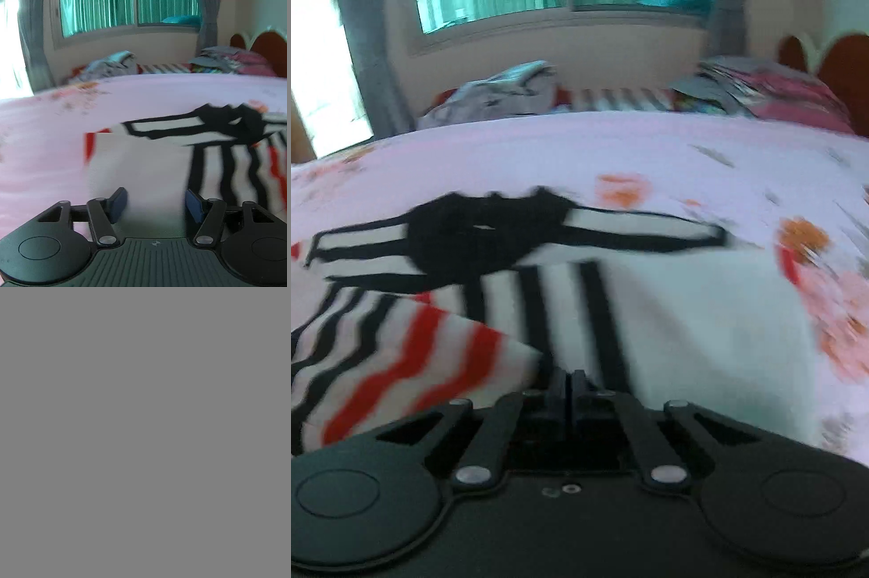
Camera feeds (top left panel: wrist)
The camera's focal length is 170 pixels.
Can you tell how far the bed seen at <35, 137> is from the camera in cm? about 24.8 cm
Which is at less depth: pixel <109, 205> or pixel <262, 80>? pixel <109, 205>
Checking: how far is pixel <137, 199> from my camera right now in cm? about 15.0 cm
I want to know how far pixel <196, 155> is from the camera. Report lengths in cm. about 19.1 cm
